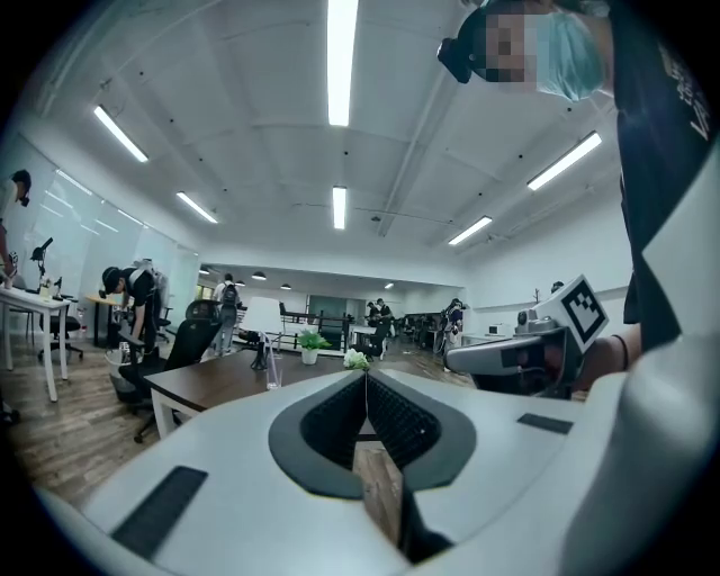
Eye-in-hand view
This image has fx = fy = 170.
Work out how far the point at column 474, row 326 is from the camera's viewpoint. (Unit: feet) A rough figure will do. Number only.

14

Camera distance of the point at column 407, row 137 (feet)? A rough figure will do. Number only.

6

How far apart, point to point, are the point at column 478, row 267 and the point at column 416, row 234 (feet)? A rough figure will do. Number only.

7

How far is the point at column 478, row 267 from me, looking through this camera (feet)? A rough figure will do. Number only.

14

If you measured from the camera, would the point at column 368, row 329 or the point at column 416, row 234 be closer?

point at column 368, row 329

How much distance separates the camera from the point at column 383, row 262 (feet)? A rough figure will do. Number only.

15

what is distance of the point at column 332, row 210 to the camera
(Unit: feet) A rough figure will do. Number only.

13

